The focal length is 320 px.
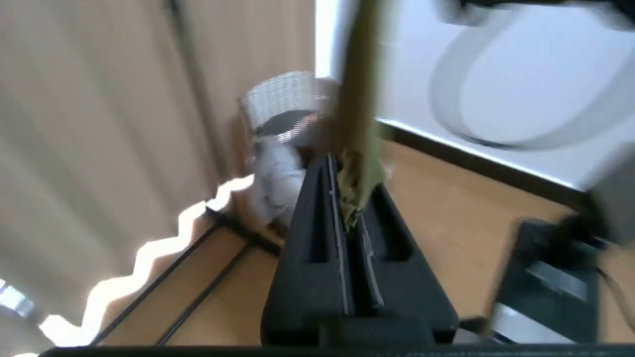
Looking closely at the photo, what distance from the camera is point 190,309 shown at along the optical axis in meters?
1.015

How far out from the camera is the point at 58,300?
88.9cm

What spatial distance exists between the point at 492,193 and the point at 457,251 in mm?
352

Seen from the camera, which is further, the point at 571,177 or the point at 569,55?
the point at 571,177

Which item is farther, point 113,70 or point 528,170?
point 528,170

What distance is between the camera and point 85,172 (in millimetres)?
843

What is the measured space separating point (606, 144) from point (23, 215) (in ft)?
5.611

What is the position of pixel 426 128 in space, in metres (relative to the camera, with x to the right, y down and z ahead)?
(0.495, -0.224, 1.461)

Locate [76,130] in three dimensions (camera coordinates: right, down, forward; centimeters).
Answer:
(-57.9, -11.6, 77.9)

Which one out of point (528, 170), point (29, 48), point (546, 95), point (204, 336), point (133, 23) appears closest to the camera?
point (29, 48)

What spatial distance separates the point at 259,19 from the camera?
44.76 inches

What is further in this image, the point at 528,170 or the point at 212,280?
the point at 528,170

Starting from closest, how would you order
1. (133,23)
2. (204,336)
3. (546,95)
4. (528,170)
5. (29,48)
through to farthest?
(29,48) < (133,23) < (204,336) < (546,95) < (528,170)

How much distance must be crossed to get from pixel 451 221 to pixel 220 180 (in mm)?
910

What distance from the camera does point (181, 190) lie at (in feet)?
3.794

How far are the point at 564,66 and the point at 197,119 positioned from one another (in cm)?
119.0

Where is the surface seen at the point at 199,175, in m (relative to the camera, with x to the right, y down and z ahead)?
(-0.424, -0.012, 1.189)

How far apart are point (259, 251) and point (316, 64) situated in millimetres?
941

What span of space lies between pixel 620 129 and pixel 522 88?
318 millimetres

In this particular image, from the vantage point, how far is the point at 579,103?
1063mm

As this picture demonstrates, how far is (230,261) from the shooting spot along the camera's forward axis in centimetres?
113.6

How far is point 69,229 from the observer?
848 millimetres

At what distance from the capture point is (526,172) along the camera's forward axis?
129.8cm
